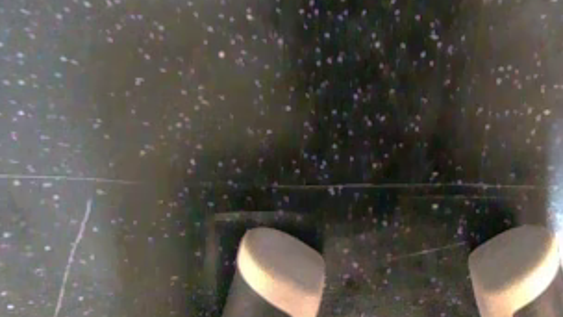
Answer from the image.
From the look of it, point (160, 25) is nine centimetres from the camera.
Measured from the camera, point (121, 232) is nine centimetres away.
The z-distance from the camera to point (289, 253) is nine centimetres.
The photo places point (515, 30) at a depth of eight centimetres.
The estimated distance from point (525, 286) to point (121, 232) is six centimetres.
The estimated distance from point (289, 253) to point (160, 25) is four centimetres.
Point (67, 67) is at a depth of nine centimetres.
